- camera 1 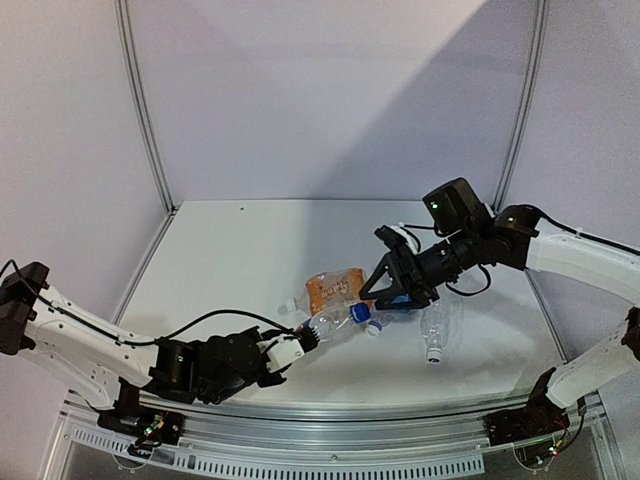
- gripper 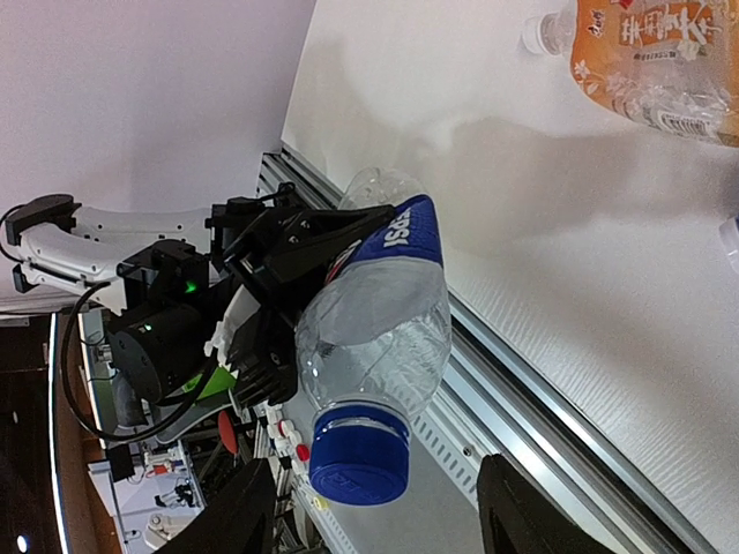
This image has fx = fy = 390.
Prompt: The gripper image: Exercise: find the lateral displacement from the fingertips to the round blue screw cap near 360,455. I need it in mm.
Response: left: 4

